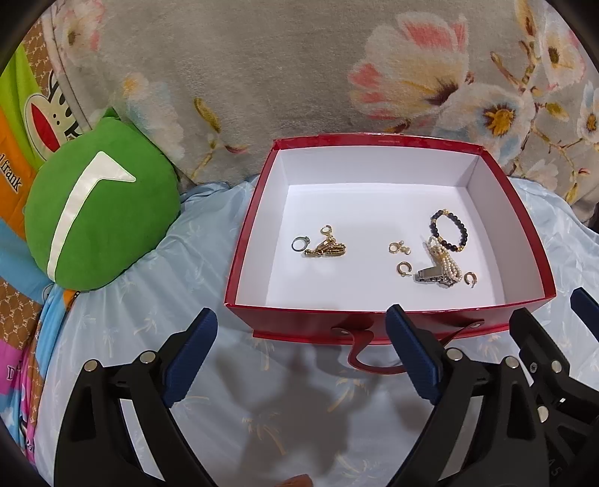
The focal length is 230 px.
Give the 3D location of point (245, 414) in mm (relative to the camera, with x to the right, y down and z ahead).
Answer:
(-54, 170, 177)

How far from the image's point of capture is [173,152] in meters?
0.355

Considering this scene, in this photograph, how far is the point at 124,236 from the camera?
312 millimetres

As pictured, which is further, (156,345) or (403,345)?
(156,345)

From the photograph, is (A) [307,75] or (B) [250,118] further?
(B) [250,118]

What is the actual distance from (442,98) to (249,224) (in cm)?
32.5

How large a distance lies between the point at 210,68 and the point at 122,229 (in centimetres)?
29.2

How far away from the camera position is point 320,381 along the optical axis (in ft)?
0.649

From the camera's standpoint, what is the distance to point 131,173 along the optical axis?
309 mm

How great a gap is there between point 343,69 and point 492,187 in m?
0.268

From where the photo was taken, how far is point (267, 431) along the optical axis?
0.539ft

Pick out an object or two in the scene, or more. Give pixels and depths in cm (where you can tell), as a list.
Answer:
- pearl strand [445,268]
- grey floral blanket [299,75]: 25.3 cm
- green cushion [100,209]
- silver watch band [427,275]
- silver ring [305,239]
- light blue sheet [299,412]: 17.8 cm

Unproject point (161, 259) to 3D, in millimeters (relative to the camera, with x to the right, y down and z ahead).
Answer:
(-223, 26, 326)

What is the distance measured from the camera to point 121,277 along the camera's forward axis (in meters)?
0.321

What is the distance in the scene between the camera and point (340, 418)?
0.168 metres

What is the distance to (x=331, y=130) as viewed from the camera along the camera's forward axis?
0.333 m

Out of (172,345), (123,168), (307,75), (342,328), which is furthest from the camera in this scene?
(123,168)

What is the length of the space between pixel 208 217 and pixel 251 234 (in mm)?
148
